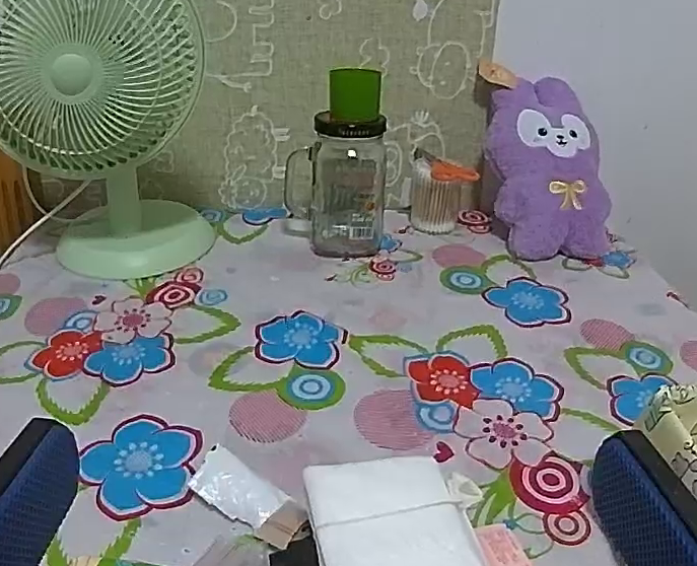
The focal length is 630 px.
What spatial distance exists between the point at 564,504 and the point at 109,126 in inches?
17.44

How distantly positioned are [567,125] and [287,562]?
0.57 meters

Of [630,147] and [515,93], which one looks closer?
[515,93]

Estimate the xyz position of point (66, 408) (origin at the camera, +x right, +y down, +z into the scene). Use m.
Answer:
(-0.199, 0.091, 0.407)

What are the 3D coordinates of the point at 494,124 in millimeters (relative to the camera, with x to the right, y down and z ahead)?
(167, -179, 681)

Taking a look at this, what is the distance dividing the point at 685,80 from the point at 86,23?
2.385 ft

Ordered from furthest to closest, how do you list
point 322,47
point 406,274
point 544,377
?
1. point 322,47
2. point 406,274
3. point 544,377

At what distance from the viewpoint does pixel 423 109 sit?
72.1 centimetres

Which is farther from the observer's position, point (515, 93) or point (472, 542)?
point (515, 93)

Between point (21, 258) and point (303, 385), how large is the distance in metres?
0.37

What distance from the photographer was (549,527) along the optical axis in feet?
1.09

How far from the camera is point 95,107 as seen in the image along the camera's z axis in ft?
1.52

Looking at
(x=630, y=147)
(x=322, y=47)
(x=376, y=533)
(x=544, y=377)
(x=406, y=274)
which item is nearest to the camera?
(x=376, y=533)

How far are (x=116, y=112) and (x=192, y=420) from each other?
0.26 meters

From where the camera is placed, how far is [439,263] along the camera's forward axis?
633 millimetres

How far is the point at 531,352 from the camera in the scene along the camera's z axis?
0.49 meters

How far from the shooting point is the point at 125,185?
604 mm

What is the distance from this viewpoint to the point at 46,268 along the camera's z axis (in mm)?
591

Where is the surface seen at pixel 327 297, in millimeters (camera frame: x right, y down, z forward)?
(-19, 13, 564)

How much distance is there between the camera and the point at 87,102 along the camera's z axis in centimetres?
45.9

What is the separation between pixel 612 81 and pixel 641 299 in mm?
310

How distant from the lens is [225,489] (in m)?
0.33
